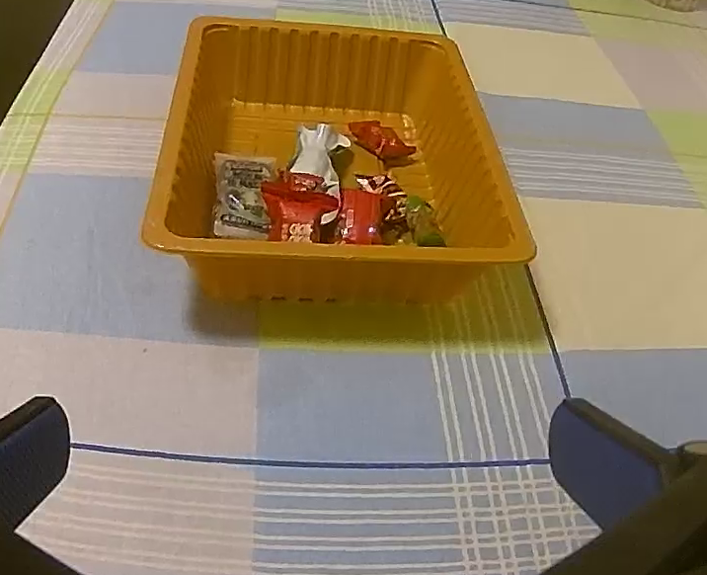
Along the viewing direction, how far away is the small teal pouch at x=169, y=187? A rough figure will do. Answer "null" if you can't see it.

null

At which pixel can you see an orange plastic tray, and how far away, in centimeters? Answer "null" if you can't see it.

x=331, y=50, 57 centimeters

